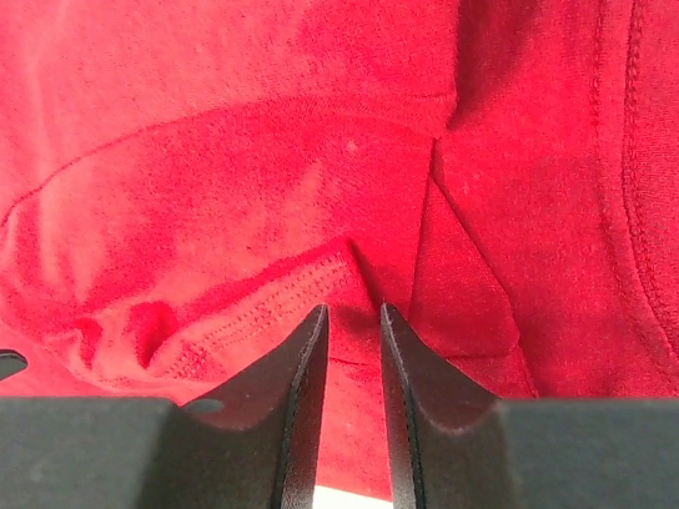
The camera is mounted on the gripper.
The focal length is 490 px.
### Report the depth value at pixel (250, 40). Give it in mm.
The range from the camera to pixel (250, 40) is 125 millimeters.

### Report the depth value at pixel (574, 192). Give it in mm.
The estimated depth of pixel (574, 192) from the camera is 121 millimeters.

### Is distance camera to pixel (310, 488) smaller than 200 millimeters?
Yes.

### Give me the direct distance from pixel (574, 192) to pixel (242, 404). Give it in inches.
A string stretched from pixel (574, 192) to pixel (242, 404) would measure 3.8 inches.

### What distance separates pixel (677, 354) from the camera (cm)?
The depth of pixel (677, 354) is 12.7 centimeters.

